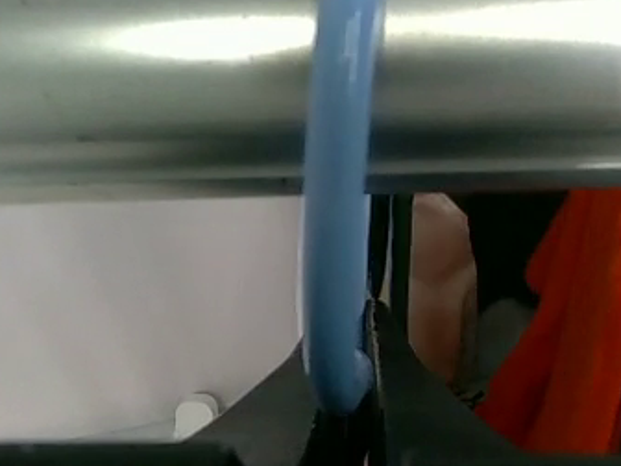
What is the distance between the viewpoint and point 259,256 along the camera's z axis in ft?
1.43

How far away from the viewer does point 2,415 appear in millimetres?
534

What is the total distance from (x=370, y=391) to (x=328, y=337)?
15mm

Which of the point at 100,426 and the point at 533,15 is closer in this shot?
the point at 533,15

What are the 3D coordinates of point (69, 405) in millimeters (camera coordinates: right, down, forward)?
(-175, 126, 541)

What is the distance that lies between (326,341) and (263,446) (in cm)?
1.5

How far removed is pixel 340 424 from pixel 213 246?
334 millimetres

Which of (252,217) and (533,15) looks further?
(252,217)

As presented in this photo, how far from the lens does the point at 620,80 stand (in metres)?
0.08

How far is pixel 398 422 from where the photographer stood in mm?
87

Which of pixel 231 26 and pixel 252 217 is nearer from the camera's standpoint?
pixel 231 26

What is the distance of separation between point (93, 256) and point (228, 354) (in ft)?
0.48

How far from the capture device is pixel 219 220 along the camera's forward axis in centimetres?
40.4

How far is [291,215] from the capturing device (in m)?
0.41

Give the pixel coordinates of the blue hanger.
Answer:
(342, 58)

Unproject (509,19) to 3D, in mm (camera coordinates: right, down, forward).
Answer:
(21, -23, 75)

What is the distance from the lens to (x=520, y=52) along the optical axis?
0.07m

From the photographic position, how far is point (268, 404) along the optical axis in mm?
95
